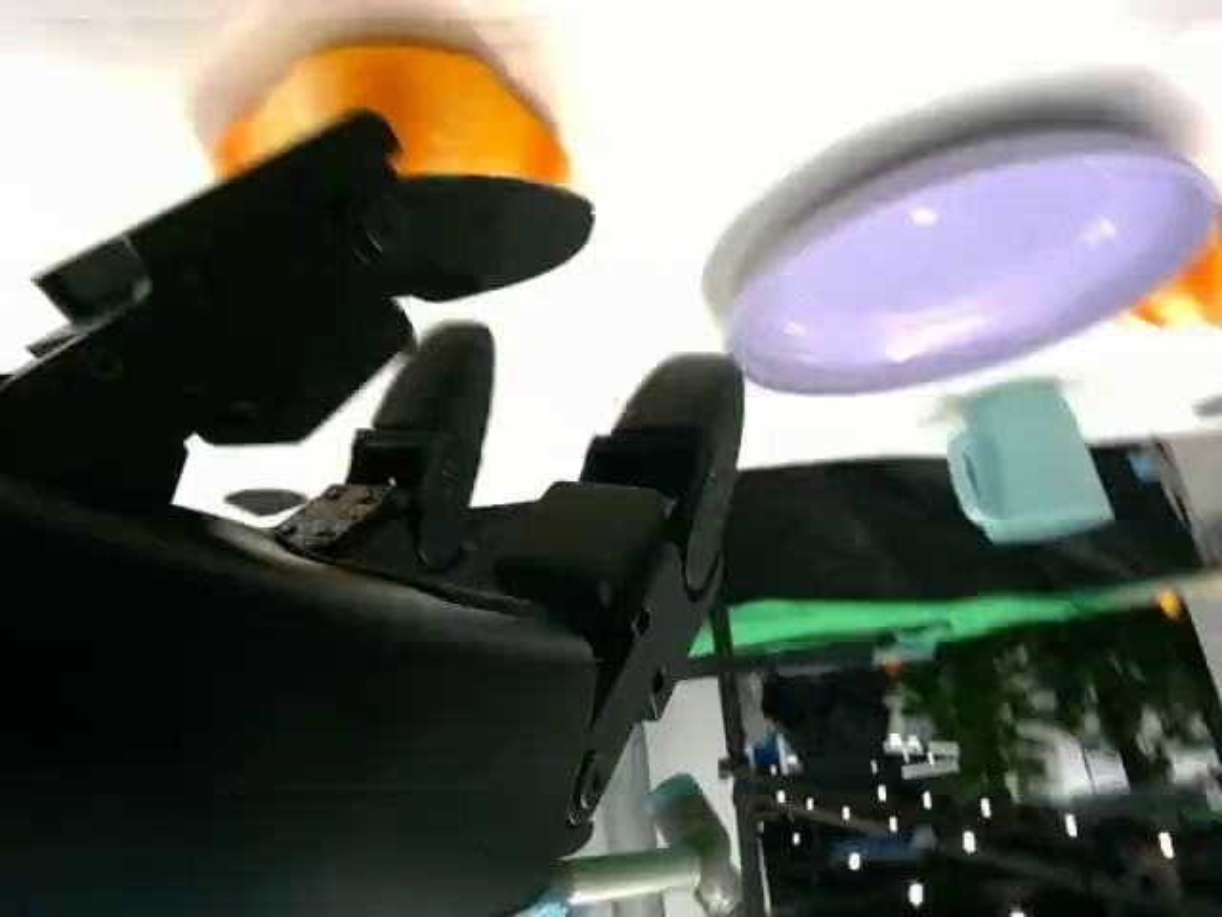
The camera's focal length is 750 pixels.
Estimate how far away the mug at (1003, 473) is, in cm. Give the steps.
Actual size ≈ 8.8 cm
Endpoints: (957, 492), (1085, 441)
Size in pixels = √((1085 − 957)² + (492 − 441)²) = 138 px
Distance = focal length × actual size / size in pixels = 750 × 8.8 / 138 = 47.8 cm
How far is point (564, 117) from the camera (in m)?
0.221
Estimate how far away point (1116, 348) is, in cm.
47.0
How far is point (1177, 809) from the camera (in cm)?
368.9
